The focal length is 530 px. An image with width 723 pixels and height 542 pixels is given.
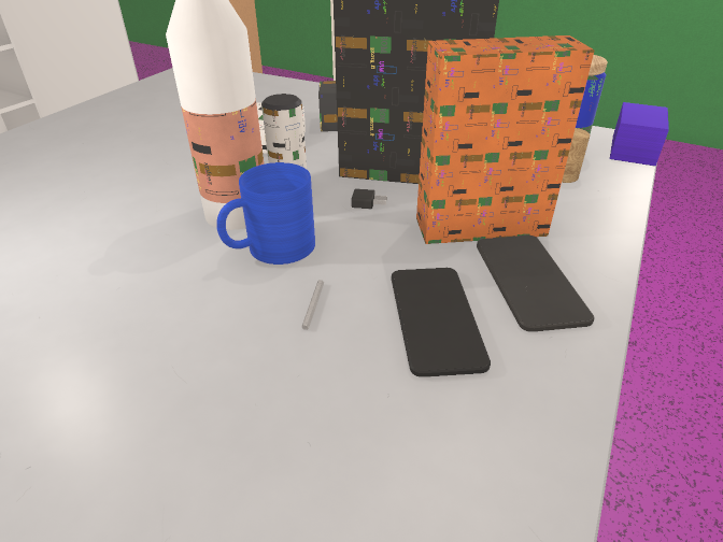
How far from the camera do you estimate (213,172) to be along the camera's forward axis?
63.7 centimetres

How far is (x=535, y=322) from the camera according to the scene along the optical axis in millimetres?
531

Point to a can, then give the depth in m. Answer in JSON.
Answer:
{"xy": [284, 129], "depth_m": 0.687}

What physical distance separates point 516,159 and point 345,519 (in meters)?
0.42

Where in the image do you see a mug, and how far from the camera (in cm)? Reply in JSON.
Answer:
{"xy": [273, 215], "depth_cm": 58.4}

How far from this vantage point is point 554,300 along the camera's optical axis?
55.8 cm

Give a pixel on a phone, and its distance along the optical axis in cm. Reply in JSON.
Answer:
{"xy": [438, 324], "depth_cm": 52.9}

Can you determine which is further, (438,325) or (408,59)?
(408,59)

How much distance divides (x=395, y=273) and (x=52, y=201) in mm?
517

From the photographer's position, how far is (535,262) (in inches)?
24.05

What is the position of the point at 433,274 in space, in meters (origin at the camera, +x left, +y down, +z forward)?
(-0.081, 0.004, 0.594)

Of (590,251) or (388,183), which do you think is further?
(388,183)

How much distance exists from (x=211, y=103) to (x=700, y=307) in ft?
5.52

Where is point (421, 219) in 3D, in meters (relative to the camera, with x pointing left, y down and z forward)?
(-0.076, -0.065, 0.672)

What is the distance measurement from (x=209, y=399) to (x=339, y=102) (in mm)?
451

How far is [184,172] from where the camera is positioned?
2.686ft

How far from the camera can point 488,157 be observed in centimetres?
59.3

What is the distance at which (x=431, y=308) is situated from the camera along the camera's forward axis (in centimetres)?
54.9

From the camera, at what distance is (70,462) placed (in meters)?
0.41

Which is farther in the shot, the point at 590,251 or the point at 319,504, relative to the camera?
the point at 590,251
